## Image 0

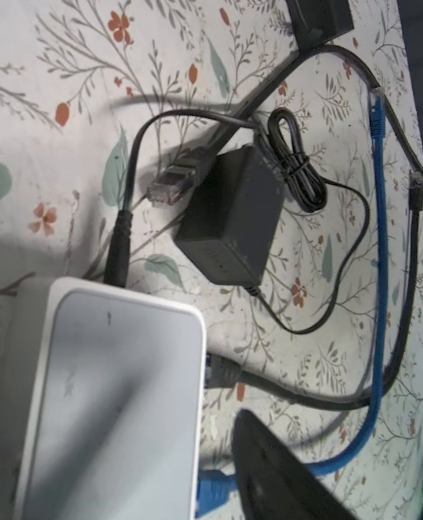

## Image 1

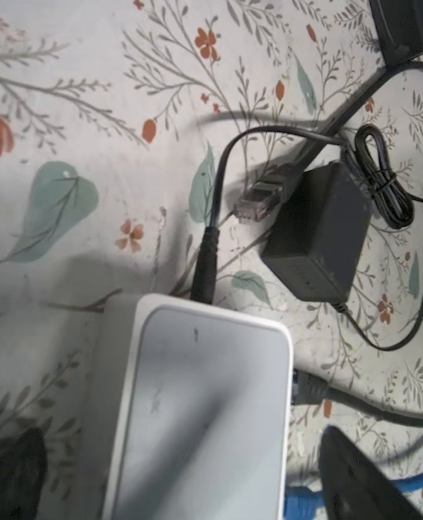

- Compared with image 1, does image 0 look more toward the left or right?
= right
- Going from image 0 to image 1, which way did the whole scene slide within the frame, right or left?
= right
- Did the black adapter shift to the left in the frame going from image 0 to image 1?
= no
